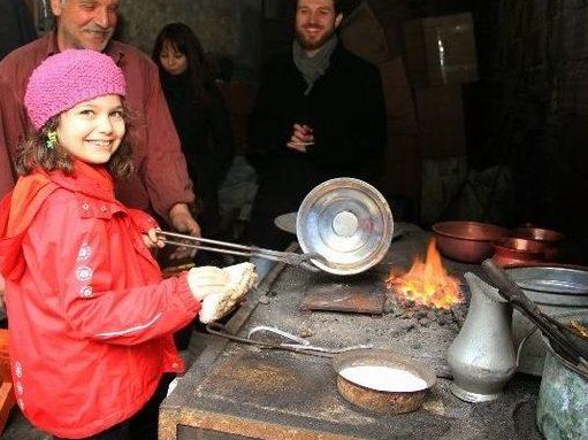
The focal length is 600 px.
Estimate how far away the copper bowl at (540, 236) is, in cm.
324.0
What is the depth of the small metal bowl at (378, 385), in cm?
183.8
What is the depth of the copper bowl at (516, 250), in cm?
289.3
